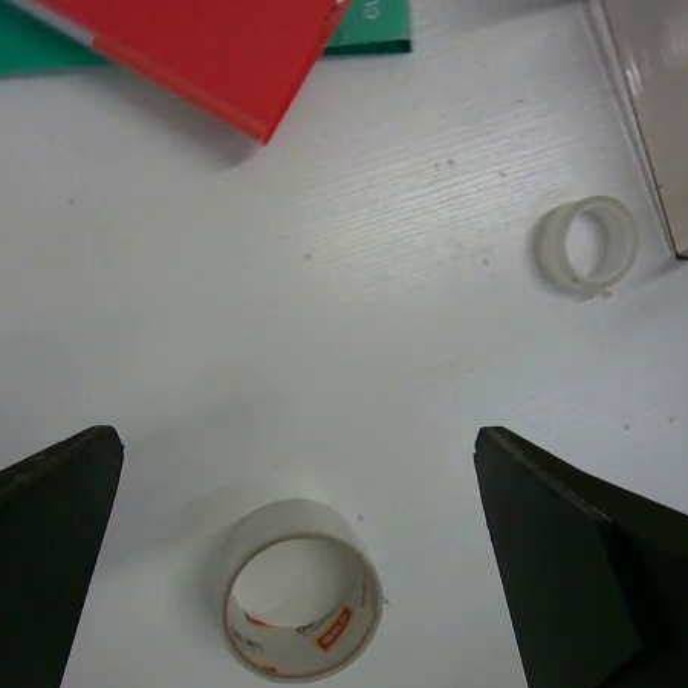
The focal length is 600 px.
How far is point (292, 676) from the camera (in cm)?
31.1
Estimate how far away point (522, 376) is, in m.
0.349
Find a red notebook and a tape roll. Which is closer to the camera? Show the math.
Red notebook: at (239, 57), depth ≈ 26.6 cm
Tape roll: at (309, 649), depth ≈ 33.3 cm
Depths: 26.6 < 33.3
Answer: red notebook
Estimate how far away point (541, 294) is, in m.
0.343
